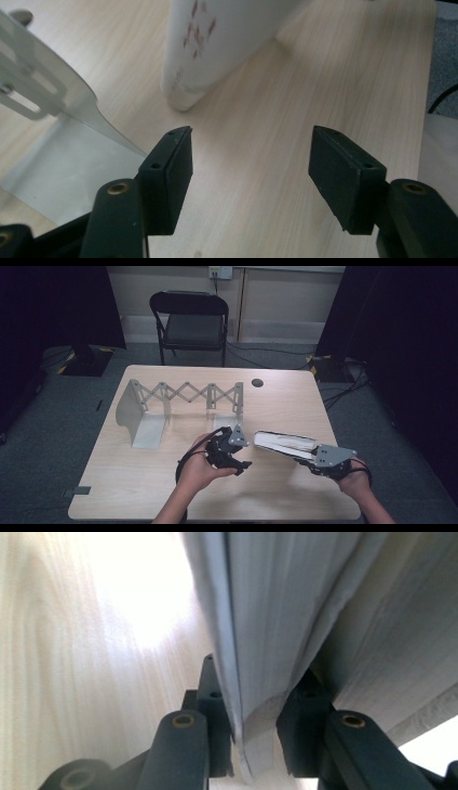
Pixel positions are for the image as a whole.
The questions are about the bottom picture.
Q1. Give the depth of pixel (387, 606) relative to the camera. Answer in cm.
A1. 6.4cm or so.

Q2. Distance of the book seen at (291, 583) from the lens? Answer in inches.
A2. It's 2.2in away.

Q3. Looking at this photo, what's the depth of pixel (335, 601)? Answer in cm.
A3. I'd say 6.4cm.

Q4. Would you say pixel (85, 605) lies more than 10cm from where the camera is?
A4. Yes.

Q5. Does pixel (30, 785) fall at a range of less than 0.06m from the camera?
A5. No.

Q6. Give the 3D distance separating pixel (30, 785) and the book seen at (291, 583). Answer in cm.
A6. Looks like 16.4cm.

